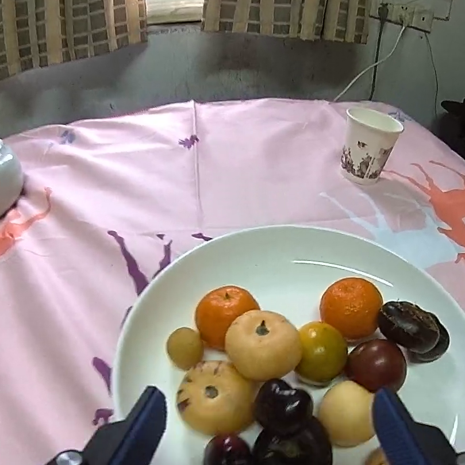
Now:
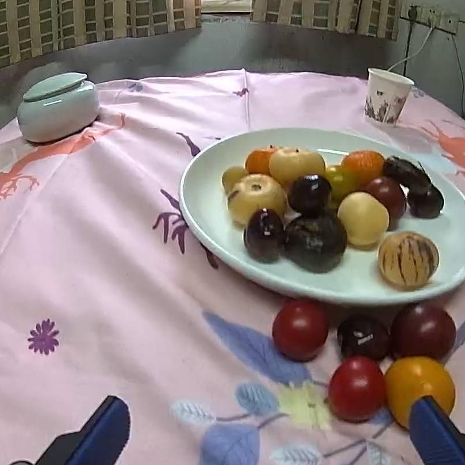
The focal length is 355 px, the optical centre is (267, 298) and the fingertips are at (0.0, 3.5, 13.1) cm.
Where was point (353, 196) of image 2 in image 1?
[340, 390]
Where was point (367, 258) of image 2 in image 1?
[357, 452]
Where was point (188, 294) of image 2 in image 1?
out of view
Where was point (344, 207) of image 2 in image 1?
[328, 406]
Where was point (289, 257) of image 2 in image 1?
out of view
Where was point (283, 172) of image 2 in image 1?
[246, 368]
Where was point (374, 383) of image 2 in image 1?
out of view
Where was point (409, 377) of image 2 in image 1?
out of view
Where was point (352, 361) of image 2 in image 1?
out of view
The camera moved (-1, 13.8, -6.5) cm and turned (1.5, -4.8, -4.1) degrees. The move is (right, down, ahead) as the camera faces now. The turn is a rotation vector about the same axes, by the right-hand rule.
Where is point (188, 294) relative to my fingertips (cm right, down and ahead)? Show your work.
Same point in image 1: out of view, so can't triangulate
Depth by eye ≈ 22.7 cm
Right of the camera = (x - centre x) · depth / focal length = (188 - 267) · 22.7 / 355 = -5.1 cm
Down from the camera = (y - centre y) · depth / focal length = (294 - 298) · 22.7 / 355 = -0.3 cm
From the fingertips = (right, down, depth) - fingertips = (-5.1, -0.3, 22.7) - (0.0, 3.5, 13.1) = (-5.1, -3.8, 9.6) cm
Between the fingers? no
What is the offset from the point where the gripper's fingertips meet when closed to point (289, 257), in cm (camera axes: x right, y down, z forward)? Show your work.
Same point in image 1: out of view, so can't triangulate
Depth by eye ≈ 24.6 cm
Right of the camera = (x - centre x) · depth / focal length = (289 - 267) · 24.6 / 355 = 1.5 cm
Down from the camera = (y - centre y) · depth / focal length = (257 - 298) · 24.6 / 355 = -2.8 cm
From the fingertips = (right, down, depth) - fingertips = (1.5, -2.8, 24.6) - (0.0, 3.5, 13.1) = (1.5, -6.3, 11.5) cm
Between the fingers? no
